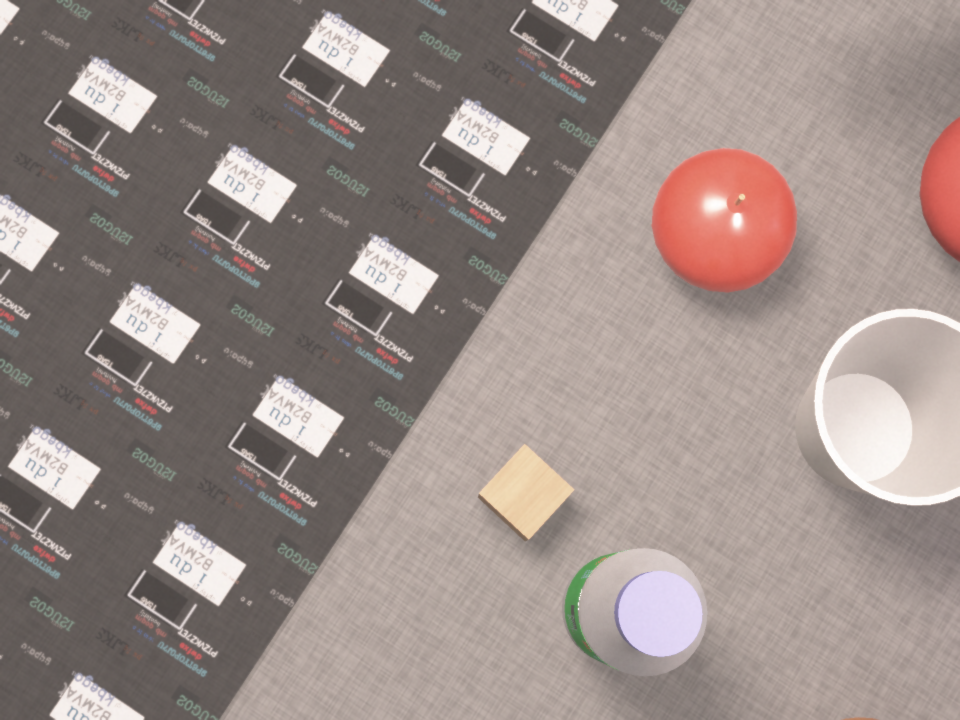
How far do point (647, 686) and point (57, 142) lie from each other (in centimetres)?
99.0

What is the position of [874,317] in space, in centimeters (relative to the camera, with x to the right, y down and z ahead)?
(16.1, -1.7, 58.6)

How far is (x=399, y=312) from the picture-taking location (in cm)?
140.4

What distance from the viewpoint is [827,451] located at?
578 millimetres

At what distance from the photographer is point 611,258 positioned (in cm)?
67.2

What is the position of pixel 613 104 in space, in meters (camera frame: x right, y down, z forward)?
(0.134, -0.256, 1.442)

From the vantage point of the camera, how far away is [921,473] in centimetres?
62.5

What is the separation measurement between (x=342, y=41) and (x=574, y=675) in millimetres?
944

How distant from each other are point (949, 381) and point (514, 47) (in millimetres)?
907

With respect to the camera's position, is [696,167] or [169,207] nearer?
[696,167]

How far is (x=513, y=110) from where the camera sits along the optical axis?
4.721 feet

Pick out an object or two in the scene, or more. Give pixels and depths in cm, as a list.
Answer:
- cup (888, 409): 66.0 cm
- bottle (636, 611): 51.3 cm

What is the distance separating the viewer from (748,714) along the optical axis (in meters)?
0.641

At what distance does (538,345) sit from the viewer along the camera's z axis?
0.665 m

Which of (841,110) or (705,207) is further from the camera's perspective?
(841,110)

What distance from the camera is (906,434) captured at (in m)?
0.658

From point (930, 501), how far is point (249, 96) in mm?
1004

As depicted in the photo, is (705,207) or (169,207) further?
(169,207)
